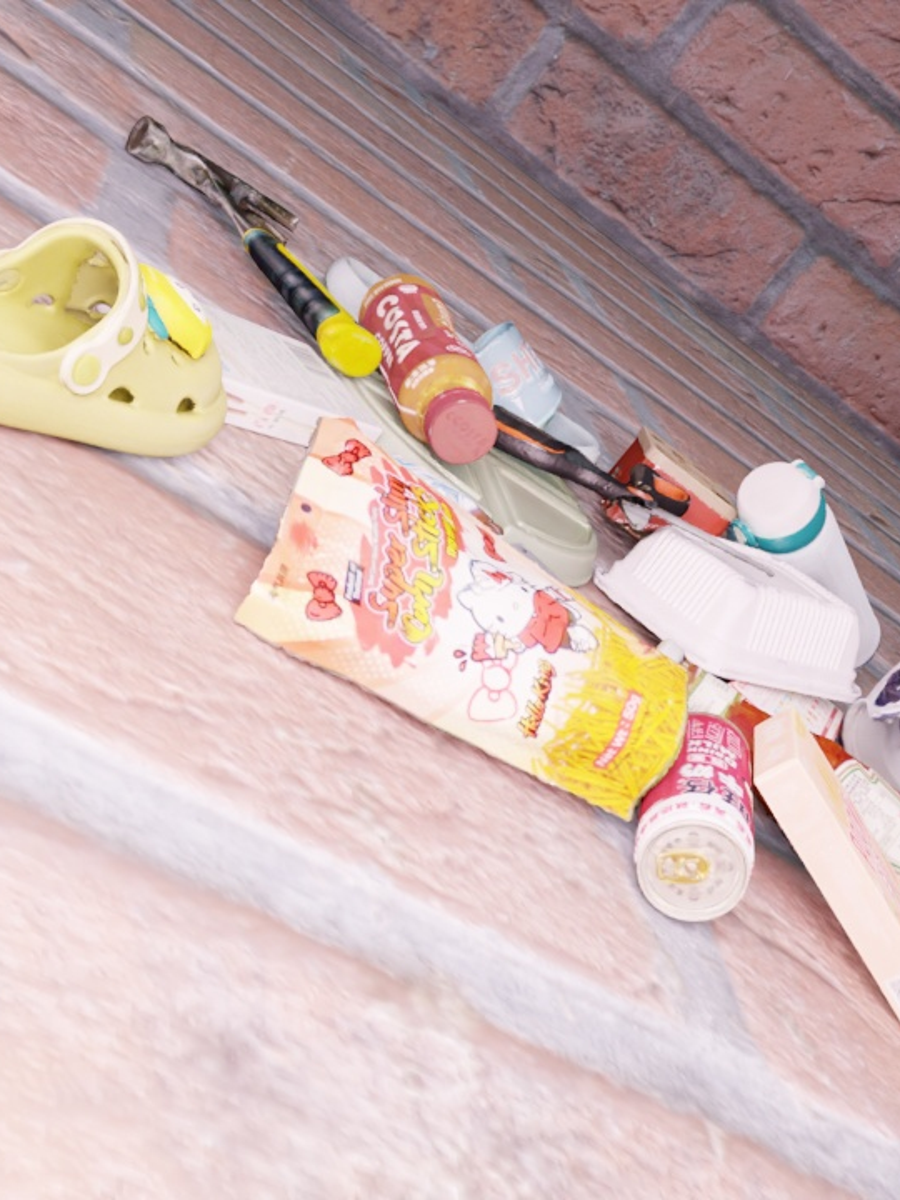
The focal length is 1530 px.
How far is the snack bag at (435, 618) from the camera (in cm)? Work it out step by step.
Opposite edges: (279, 520), (684, 727)
Actual size parallel to the image plane ≈ 20.6 cm
Apparent size = √((684 − 279)² + (727 − 520)²) = 455 px
Distance = focal length × actual size ÷ apparent size = 1530 × 20.6 ÷ 455 = 69.3 cm
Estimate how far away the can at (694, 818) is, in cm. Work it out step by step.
Opposite edges: (694, 712), (694, 922)
Actual size parallel to the image plane ≈ 10.0 cm
Apparent size = 922 − 712 = 210 px
Distance = focal length × actual size ÷ apparent size = 1530 × 10.0 ÷ 210 = 72.9 cm
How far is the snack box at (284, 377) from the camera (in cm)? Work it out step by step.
Opposite edges: (209, 311), (380, 435)
Actual size parallel to the image plane ≈ 11.6 cm
Apparent size = √((380 − 209)² + (435 − 311)²) = 211 px
Distance = focal length × actual size ÷ apparent size = 1530 × 11.6 ÷ 211 = 84.1 cm
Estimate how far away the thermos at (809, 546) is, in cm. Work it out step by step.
Opposite edges: (739, 487), (880, 639)
Actual size parallel to the image plane ≈ 15.7 cm
Apparent size = √((880 − 739)² + (639 − 487)²) = 207 px
Distance = focal length × actual size ÷ apparent size = 1530 × 15.7 ÷ 207 = 116.0 cm
